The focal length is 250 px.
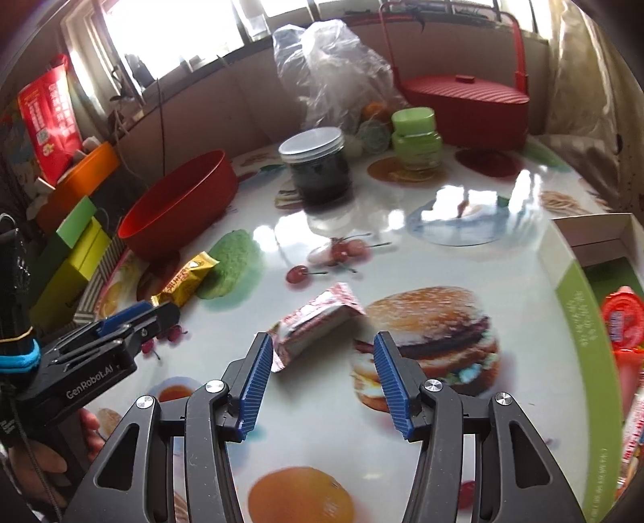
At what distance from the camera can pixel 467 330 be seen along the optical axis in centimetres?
13.3

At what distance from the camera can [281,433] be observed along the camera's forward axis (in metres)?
0.127

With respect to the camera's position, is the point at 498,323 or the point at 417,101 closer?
the point at 498,323

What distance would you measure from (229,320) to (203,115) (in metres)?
0.462

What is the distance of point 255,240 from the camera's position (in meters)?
0.249

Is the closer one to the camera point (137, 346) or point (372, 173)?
point (137, 346)

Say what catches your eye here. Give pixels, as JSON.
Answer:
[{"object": "food-print bench", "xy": [402, 442]}]

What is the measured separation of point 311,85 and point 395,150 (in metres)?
0.142

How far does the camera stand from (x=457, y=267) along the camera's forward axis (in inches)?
6.42

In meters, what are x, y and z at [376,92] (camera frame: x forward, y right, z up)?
(0.263, 0.075, 0.244)

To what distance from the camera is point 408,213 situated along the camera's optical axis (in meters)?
0.212

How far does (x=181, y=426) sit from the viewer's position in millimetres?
61

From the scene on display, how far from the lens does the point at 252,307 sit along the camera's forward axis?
0.195 m

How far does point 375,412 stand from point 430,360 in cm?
4.4

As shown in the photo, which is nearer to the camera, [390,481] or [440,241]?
[390,481]

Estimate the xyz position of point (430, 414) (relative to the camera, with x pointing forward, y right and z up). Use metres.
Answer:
(0.065, 0.035, -0.046)

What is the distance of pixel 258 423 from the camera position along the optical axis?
0.134m

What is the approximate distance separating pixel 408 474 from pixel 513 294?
0.440 ft
